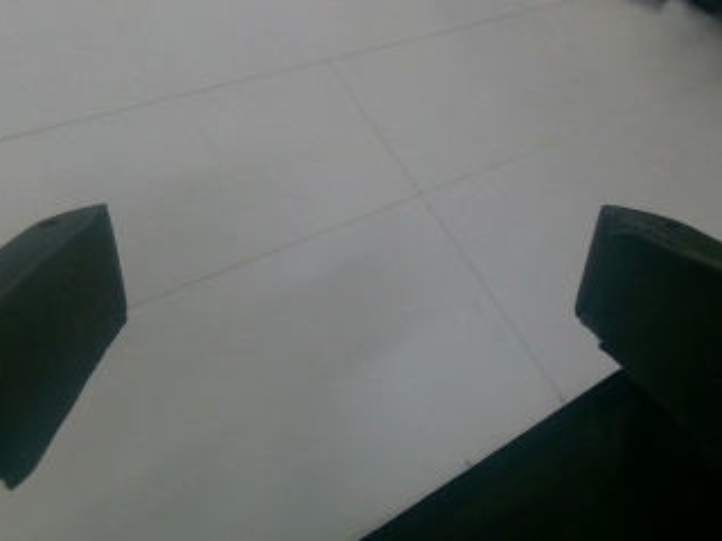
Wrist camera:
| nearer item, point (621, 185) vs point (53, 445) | Point (53, 445). |
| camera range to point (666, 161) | 28.5 cm. |
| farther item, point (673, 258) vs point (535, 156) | Point (535, 156). |
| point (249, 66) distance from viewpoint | 24.3 cm. |
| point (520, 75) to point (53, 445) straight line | 29.1 cm. |
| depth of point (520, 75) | 29.0 cm. |
